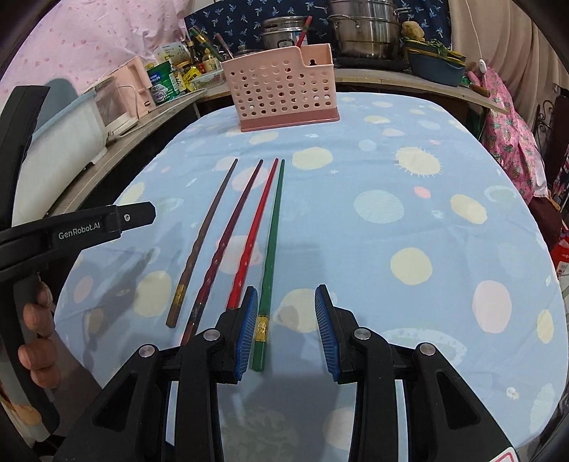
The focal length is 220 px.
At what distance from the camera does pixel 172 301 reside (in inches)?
6.71

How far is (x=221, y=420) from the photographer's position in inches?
4.11

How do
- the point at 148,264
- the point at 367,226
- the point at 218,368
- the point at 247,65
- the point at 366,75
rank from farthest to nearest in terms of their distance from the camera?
the point at 366,75, the point at 247,65, the point at 148,264, the point at 367,226, the point at 218,368

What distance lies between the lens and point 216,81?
0.70 m

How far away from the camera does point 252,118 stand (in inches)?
14.07

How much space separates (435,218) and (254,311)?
181 mm

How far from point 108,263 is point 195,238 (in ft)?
0.48

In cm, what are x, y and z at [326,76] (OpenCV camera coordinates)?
(6.6, -26.5, 28.4)

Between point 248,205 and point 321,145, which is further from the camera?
point 321,145

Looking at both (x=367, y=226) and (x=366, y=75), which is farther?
(x=366, y=75)

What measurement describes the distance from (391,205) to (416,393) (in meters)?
0.18

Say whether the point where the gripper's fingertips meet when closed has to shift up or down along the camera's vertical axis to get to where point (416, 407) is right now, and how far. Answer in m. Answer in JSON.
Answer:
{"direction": "down", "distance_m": 0.019}

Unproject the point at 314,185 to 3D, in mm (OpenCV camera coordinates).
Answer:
(31, -58, 234)

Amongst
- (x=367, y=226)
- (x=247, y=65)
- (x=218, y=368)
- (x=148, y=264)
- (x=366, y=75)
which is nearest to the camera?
(x=218, y=368)

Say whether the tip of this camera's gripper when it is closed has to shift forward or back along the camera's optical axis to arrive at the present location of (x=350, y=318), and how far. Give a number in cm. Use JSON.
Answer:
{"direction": "back", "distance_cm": 4.1}

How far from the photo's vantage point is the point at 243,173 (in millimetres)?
276

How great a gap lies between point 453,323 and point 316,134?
307mm

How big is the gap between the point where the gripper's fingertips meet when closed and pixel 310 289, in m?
0.04

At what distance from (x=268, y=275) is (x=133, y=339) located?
143 millimetres

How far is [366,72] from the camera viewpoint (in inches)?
21.25

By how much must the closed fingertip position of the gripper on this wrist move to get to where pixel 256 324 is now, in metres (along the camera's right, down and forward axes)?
(-0.022, 0.024, 0.017)

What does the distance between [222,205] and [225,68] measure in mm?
260

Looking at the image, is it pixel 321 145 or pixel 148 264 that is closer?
pixel 148 264

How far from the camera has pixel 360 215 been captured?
0.20 m

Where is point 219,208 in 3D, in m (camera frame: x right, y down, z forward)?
(-0.075, -0.034, 0.239)

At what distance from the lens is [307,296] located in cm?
15.6

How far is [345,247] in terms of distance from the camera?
0.581ft
